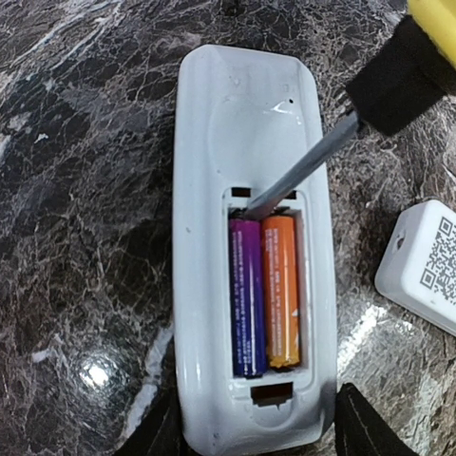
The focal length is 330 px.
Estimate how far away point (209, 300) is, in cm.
8.0
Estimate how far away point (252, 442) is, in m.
0.077
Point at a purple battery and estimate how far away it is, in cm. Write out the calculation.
Position in the image: (248, 328)
Edges: (245, 220), (250, 377)
Size in pixels = √((250 − 245)² + (377 − 220)²) = 157 px
Actual size ≈ 4.1 cm
Distance = focal length × actual size ÷ size in pixels = 330 × 4.1 ÷ 157 = 8.6 cm
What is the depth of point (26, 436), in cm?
8.4
